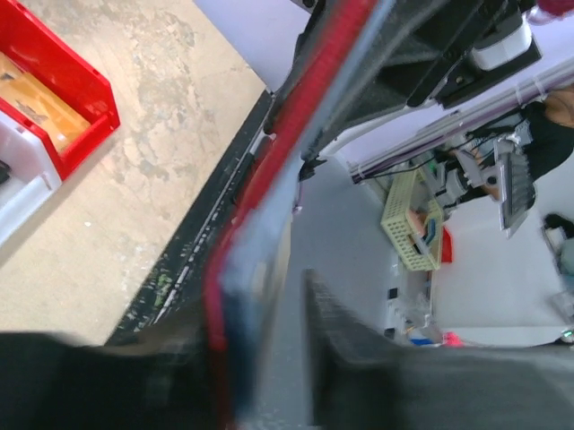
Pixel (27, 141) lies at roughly 33.4 cm from the camera.
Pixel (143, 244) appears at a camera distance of 47.0 cm.
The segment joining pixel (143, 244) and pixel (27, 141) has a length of 18.3 cm.
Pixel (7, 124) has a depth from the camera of 32.6 cm.
